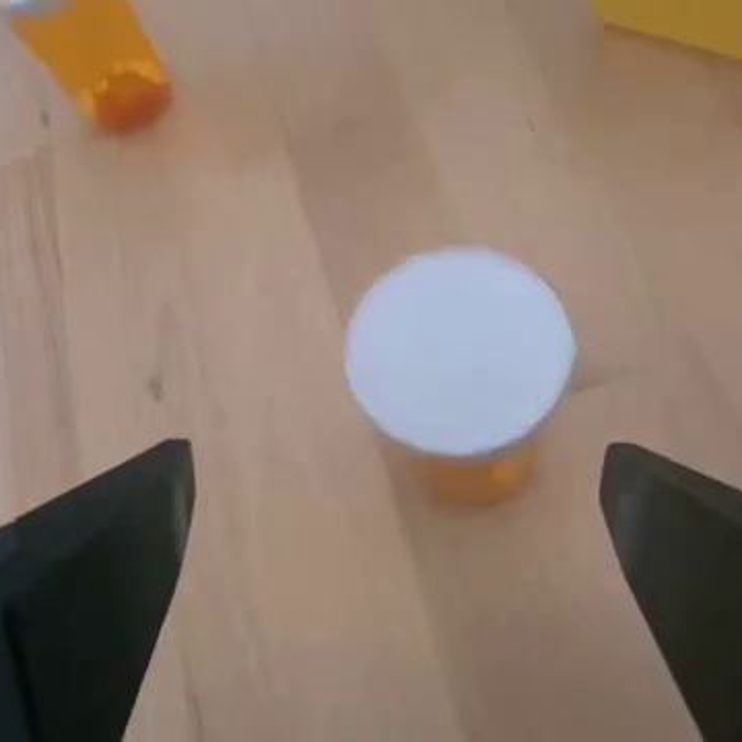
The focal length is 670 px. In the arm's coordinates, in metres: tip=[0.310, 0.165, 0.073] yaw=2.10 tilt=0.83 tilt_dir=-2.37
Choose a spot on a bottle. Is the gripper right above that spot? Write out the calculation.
Bottle: at (81, 34)
Where the gripper would land: (456, 564)
Gap right in the picture ≈ -0.110 m
Gap up in the picture ≈ 0.176 m
Picture right, in the arm's axes = (cos(yaw), sin(yaw)) = (cos(2.10), sin(2.10)) = (-0.505, 0.863)
Picture up, in the arm's axes = (-sin(yaw), cos(yaw)) = (-0.863, -0.505)
Move = gap right × picture right + gap up × picture up = -0.110 × (-0.505, 0.863) + 0.176 × (-0.863, -0.505) = (-0.096, -0.184) m
New position = tip + move = (0.310, 0.165) + (-0.096, -0.184) = (0.214, -0.019) m
Length of the move = √((-0.096)² + (-0.184)²) = 0.208 m
Lined up (within 0.02 m)? 0.208 ≥ 0.02, so no
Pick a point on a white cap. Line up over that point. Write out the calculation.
White cap: at (460, 351)
Where the gripper would land: (456, 564)
Gap right in the picture ≈ 0.011 m
Gap up in the picture ≈ 0.032 m
Picture right, in the arm's axes = (cos(yaw), sin(yaw)) = (cos(2.10), sin(2.10)) = (-0.505, 0.863)
Picture up, in the arm's axes = (-sin(yaw), cos(yaw)) = (-0.863, -0.505)
Move = gap right × picture right + gap up × picture up = 0.011 × (-0.505, 0.863) + 0.032 × (-0.863, -0.505) = (-0.033, -0.007) m
New position = tip + move = (0.310, 0.165) + (-0.033, -0.007) = (0.277, 0.158) m
Length of the move = √((-0.033)² + (-0.007)²) = 0.034 m
Lined up before moving (within 0.02 m)? 0.034 ≥ 0.02, so no
